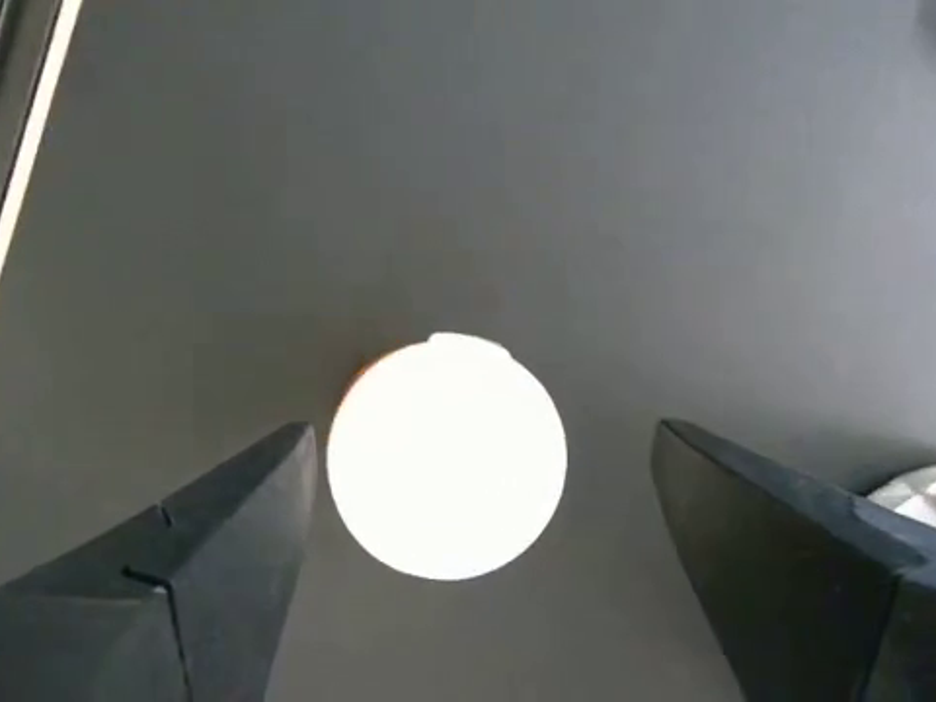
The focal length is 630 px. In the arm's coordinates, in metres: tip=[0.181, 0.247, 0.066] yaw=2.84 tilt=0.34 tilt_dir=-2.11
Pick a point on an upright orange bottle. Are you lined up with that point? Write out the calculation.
Upright orange bottle: at (447, 457)
Where the gripper would land: (495, 445)
Offset right in the image ≈ -0.009 m
Offset up in the image ≈ -0.002 m
Image right, in the arm's axes = (cos(yaw), sin(yaw)) = (cos(2.84), sin(2.84)) = (-0.955, 0.297)
Image up, in the arm's axes = (-sin(yaw), cos(yaw)) = (-0.297, -0.955)
Move = offset right × image right + offset up × image up = -0.009 × (-0.955, 0.297) + (-0.002) × (-0.297, -0.955) = (0.009, -0.001) m
Target = tip + move = (0.181, 0.247) + (0.009, -0.001) = (0.190, 0.246) m
Length of the move = √(0.009² + (-0.001)²) = 0.009 m
Lined up (within 0.02 m)? 0.009 < 0.02, so yes
